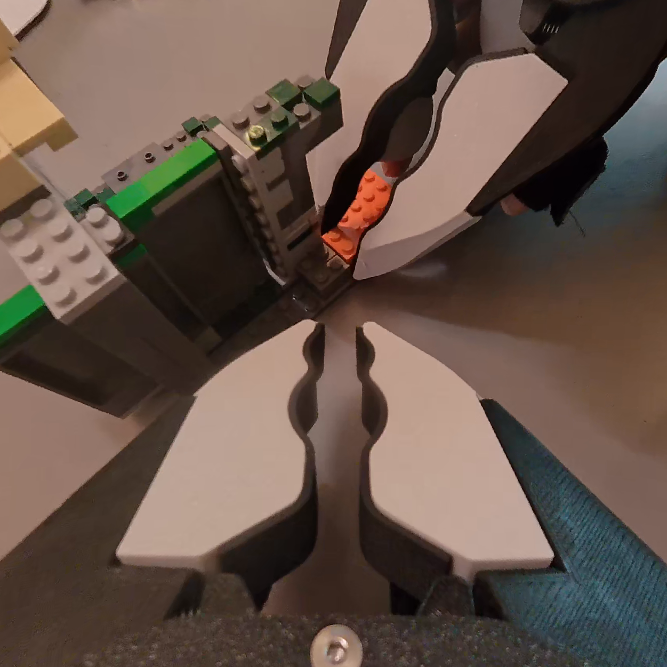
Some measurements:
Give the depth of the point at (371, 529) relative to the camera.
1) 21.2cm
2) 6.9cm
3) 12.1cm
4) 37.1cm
2)
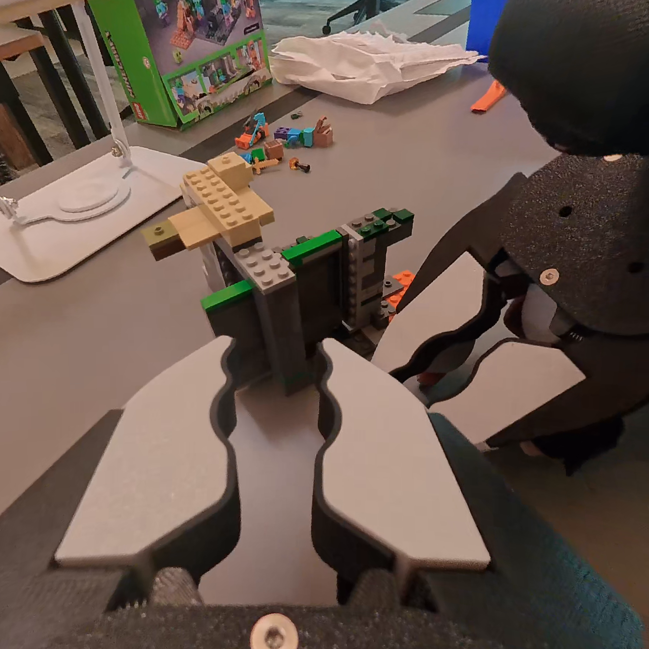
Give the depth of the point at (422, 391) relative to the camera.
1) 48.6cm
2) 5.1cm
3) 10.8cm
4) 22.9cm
4)
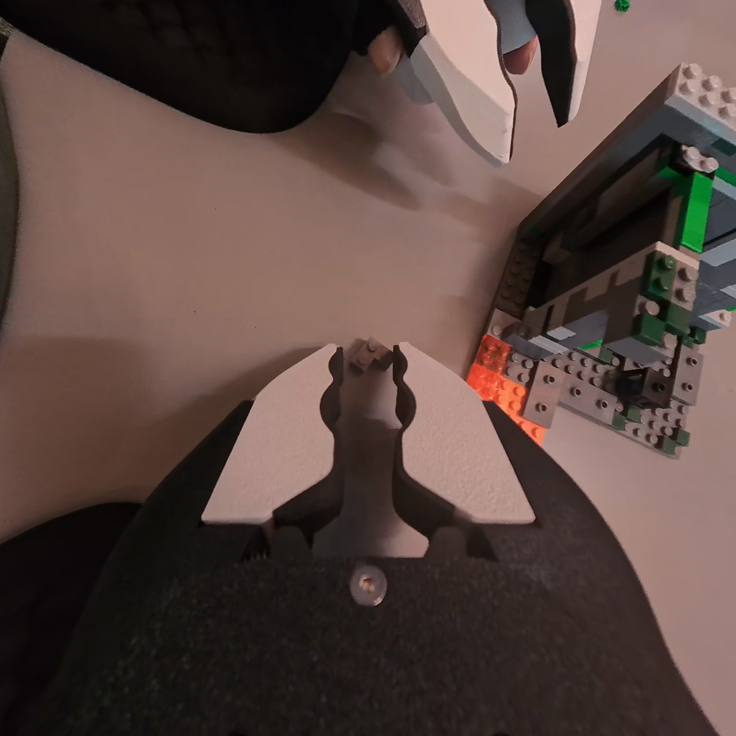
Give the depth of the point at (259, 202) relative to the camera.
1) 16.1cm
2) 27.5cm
1)
